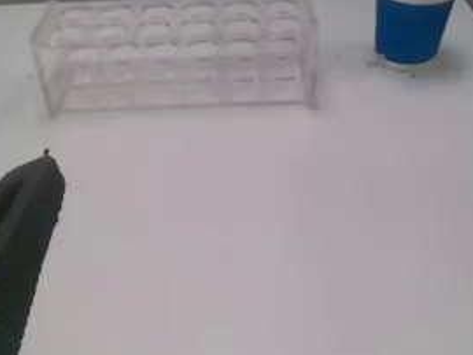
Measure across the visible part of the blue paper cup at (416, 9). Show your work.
Physical size ≈ 6.3 cm
Opposite edges: (377, 9), (451, 9)
Apparent size = 451 − 377 = 74 px
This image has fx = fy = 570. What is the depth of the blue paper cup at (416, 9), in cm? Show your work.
Depth = focal length × physical size / apparent size = 570 × 6.3 / 74 = 48.5 cm
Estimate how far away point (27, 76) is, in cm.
55.8
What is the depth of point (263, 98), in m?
0.51
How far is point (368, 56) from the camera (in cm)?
56.3
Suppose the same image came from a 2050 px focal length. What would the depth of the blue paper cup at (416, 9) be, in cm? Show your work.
Depth = focal length × physical size / apparent size = 2050 × 6.3 / 74 = 174.5 cm
